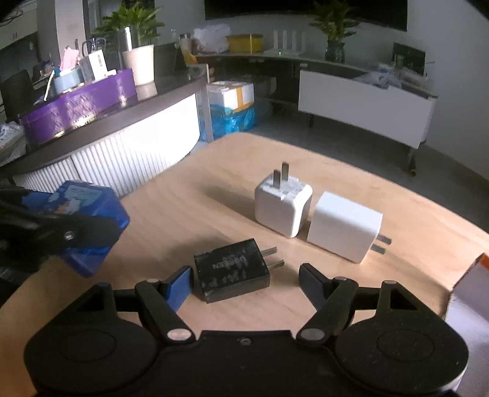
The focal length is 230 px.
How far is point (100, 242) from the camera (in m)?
0.11
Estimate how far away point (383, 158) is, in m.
0.97
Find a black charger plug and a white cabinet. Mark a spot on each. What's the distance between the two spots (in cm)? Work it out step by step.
Black charger plug: at (232, 273), depth ≈ 13.6 cm
White cabinet: at (364, 107), depth ≈ 76.4 cm
Offset in the image plane ≈ 68.0 cm
Depth offset = 76.4 - 13.6 = 62.8 cm
Total distance = √(offset in the image plane² + depth offset²) = √(68.0² + 62.8²) = 92.6 cm
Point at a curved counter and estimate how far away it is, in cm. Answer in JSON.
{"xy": [128, 122], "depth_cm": 33.7}
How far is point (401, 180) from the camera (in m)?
0.85
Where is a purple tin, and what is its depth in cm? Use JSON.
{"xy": [79, 104], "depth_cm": 27.2}
